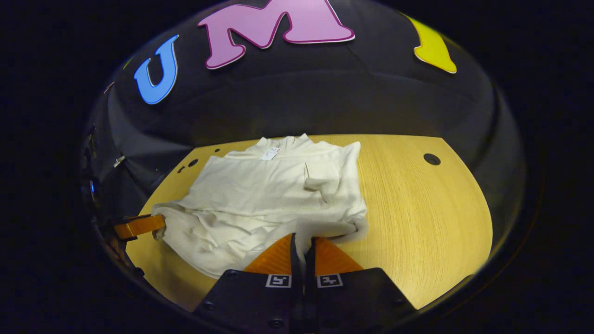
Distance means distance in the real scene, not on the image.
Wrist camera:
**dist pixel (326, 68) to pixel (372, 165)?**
28 centimetres

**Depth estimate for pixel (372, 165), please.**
32 centimetres

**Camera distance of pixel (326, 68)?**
26 centimetres

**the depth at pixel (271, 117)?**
43 centimetres

